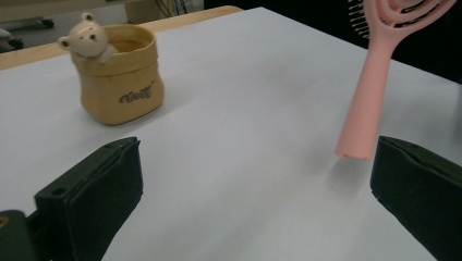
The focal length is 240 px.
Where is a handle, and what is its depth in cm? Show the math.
Position in the image: (359, 135)
Edge pixels: (353, 157), (379, 41)
Apparent size = √((379 − 353)² + (157 − 41)²) = 119 px
True size ≈ 10.4 cm
Depth = focal length × true size / apparent size = 240 × 10.4 / 119 = 21.0 cm
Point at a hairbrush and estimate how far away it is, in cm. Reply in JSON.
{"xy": [386, 26], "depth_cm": 19.7}
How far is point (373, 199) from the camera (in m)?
0.212
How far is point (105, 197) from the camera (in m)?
0.064
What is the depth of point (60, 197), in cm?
5.2
